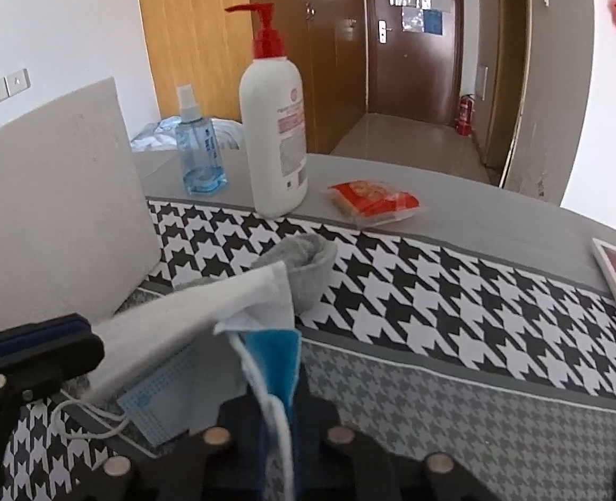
Pixel <387, 44> and the grey sock located at <308, 267> are 364.5 cm apart.
The depth at the grey sock located at <308, 267> is 19.0 cm.
Pixel <302, 57> lies at roughly 158.1 cm from the camera.
In camera coordinates, pixel <331, 451> has a depth of 7.0 cm.
In this image, the depth of pixel <470, 243> is roughly 27.2 cm.
As the crow flies, pixel <187, 399> to pixel <385, 219> is 21.0 cm.
